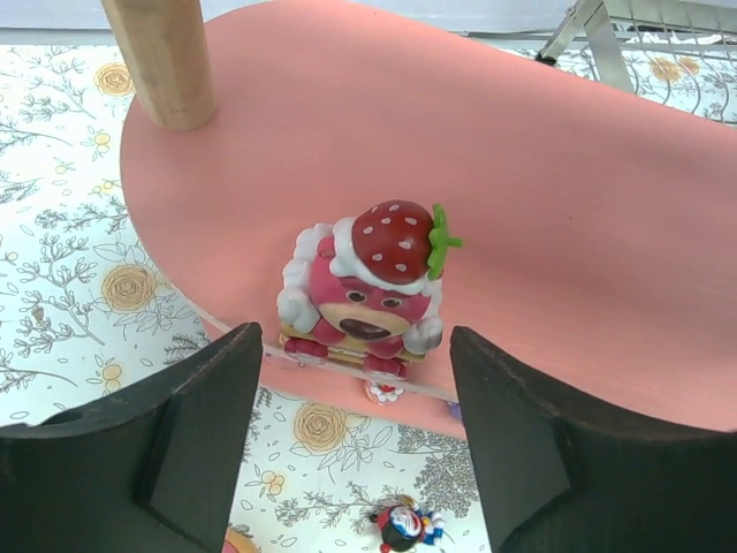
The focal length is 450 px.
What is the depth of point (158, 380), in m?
0.095
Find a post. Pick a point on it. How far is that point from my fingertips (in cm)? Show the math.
Where the fingertips would meet: at (355, 335), depth ≈ 14.9 cm
Post: at (159, 33), depth ≈ 13.9 cm
Ahead = object depth − fingertip depth = 13.9 − 14.9 = -1.0 cm
Right of the fingertips ≈ -6.1 cm
Down from the fingertips ≈ -9.5 cm
Total distance = √(ahead² + right² + down²) = √((-1.0)² + (-6.1)² + (-9.5)²) = 11.3 cm
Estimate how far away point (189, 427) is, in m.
0.088
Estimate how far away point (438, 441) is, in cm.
35.0
